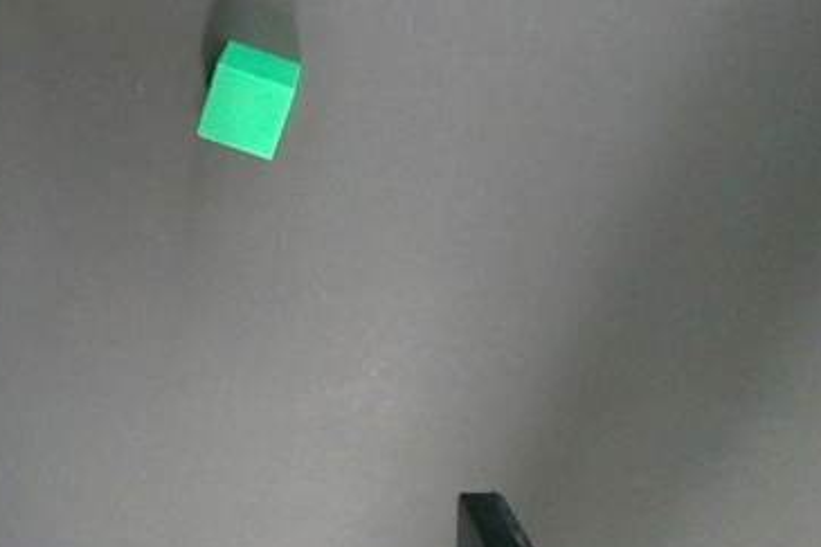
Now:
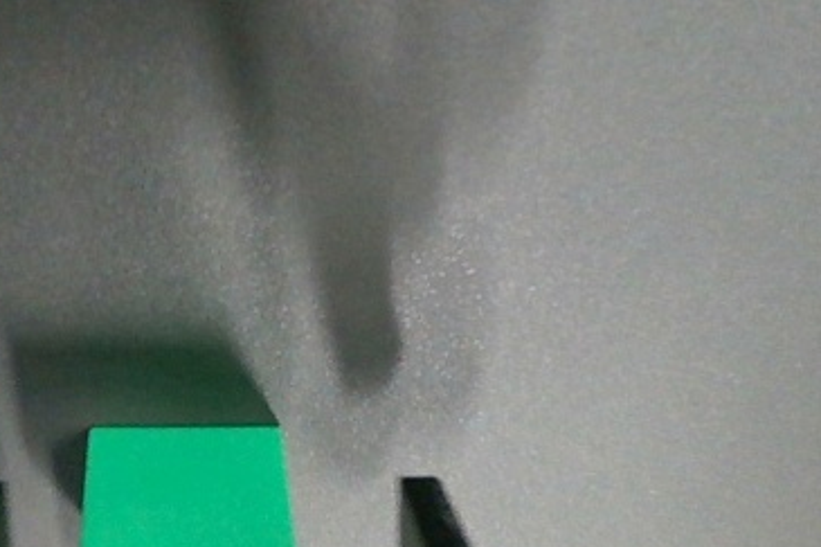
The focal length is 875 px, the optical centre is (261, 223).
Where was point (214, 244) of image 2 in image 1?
out of view
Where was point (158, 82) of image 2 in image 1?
out of view
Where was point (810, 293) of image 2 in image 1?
[517, 50]
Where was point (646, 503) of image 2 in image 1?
[452, 166]
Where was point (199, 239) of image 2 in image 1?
out of view
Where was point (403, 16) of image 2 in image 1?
out of view
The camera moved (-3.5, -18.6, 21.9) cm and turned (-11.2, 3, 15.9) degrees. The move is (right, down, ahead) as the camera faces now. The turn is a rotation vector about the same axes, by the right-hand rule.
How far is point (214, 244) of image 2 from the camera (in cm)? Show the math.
In image 1: out of view, so can't triangulate
Estimated depth ≈ 12.8 cm
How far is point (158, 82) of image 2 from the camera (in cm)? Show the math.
In image 1: out of view, so can't triangulate
Estimated depth ≈ 11.0 cm
